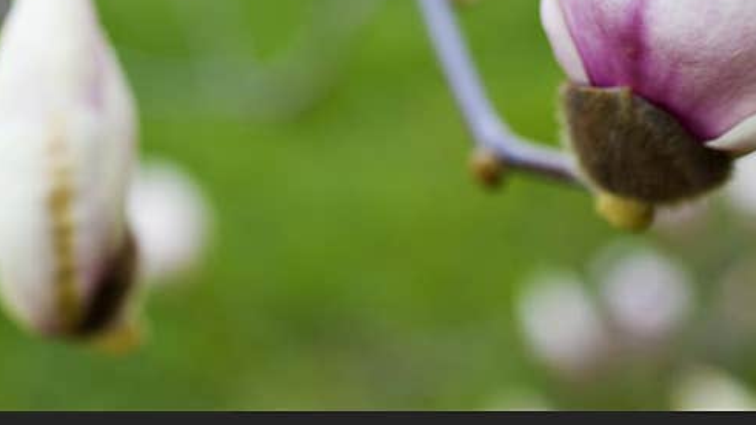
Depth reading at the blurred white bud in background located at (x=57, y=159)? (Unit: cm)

The depth is 42.2 cm.

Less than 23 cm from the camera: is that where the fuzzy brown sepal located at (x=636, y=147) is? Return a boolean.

false

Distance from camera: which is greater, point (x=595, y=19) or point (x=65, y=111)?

Point (x=65, y=111), by depth.

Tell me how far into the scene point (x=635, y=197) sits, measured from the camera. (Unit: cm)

The depth is 37.6 cm.

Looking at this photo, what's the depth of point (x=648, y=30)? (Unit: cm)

Close to 35.0 cm.

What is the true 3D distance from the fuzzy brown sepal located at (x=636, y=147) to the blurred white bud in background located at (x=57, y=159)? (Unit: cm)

That's roughly 10.7 cm.

